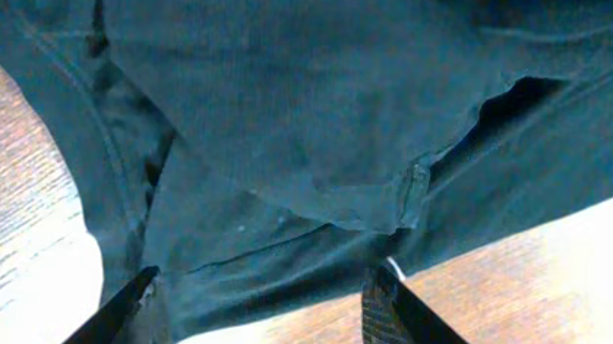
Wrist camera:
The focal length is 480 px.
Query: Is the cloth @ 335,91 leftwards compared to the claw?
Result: no
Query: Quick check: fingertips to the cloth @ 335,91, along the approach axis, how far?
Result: approx. 0.106 meters
